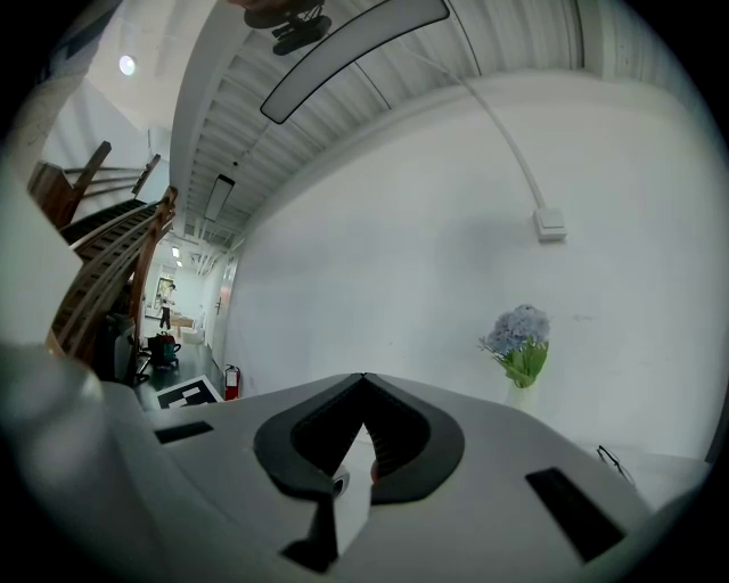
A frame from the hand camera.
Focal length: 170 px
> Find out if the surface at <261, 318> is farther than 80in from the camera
No
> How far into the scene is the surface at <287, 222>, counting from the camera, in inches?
I'd say 52.9in.
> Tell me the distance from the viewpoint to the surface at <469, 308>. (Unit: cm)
About 44.9cm.
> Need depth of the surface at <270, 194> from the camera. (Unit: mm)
2011mm, roughly.
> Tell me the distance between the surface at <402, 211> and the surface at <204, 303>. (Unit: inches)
Around 205.0in.
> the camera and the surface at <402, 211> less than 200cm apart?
Yes
